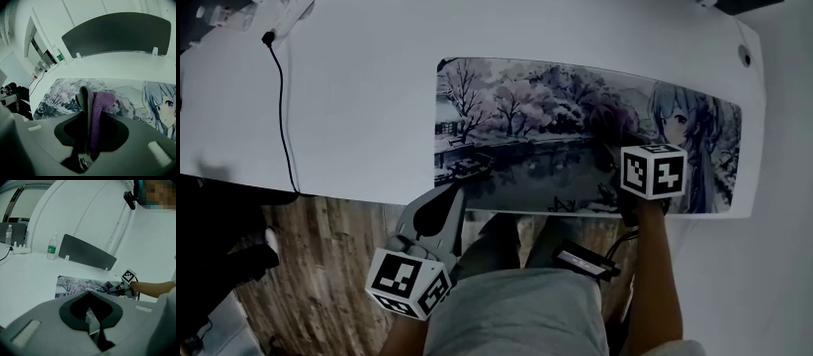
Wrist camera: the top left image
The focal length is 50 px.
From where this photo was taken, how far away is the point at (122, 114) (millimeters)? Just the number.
94
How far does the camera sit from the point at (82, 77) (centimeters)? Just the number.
23.5
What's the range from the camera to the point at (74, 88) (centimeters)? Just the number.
20.6
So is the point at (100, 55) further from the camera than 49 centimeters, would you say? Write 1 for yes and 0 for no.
0
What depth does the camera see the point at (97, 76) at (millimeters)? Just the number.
200
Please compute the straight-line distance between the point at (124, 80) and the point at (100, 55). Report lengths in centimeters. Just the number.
29.7
